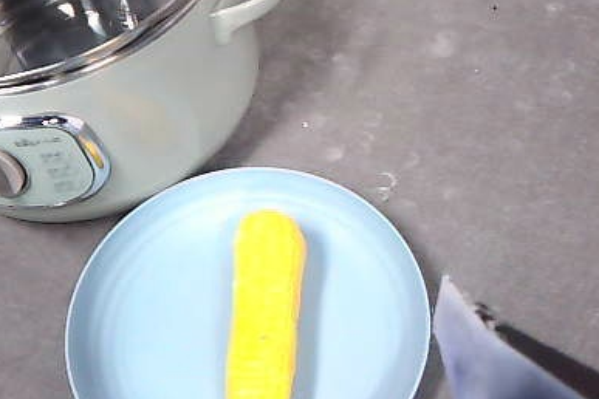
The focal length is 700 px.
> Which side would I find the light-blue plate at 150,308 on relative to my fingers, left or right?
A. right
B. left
B.
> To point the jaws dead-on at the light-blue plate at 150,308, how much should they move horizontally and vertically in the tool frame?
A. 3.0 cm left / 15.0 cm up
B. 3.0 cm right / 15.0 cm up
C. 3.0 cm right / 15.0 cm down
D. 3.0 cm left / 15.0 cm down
D.
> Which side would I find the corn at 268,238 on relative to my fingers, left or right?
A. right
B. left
A.
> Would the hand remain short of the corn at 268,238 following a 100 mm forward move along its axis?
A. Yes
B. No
A.
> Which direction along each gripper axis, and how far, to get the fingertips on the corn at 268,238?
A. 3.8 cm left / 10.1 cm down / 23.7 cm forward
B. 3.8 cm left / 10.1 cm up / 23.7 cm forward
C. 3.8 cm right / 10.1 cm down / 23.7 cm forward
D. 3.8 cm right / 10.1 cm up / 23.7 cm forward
C.
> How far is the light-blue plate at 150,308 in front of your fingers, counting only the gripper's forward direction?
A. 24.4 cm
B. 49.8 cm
A.
